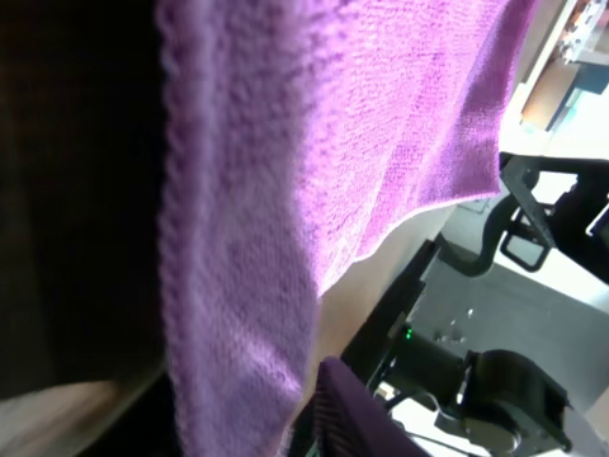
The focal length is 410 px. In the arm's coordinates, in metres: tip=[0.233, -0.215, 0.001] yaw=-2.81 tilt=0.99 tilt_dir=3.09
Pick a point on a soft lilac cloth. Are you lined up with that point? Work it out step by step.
Soft lilac cloth: at (335, 97)
Spot straight below the gripper: (248, 375)
Error right in the picture ≈ 0.042 m
Error up in the picture ≈ 0.049 m
Picture right, in the arm's axes = (cos(yaw), sin(yaw)) = (cos(-2.81), sin(-2.81)) = (-0.946, -0.326)
Picture up, in the arm's axes = (-sin(yaw), cos(yaw)) = (0.326, -0.946)
Move = error right · picture right + error up · picture up = 0.042 · (-0.946, -0.326) + 0.049 · (0.326, -0.946) = (-0.024, -0.060) m
Goal = tip + move = (0.233, -0.215) + (-0.024, -0.060) = (0.209, -0.275) m
Length of the move = √((-0.024)² + (-0.060)²) = 0.065 m
Lined up (within 0.02 m)? 0.065 ≥ 0.02, so no
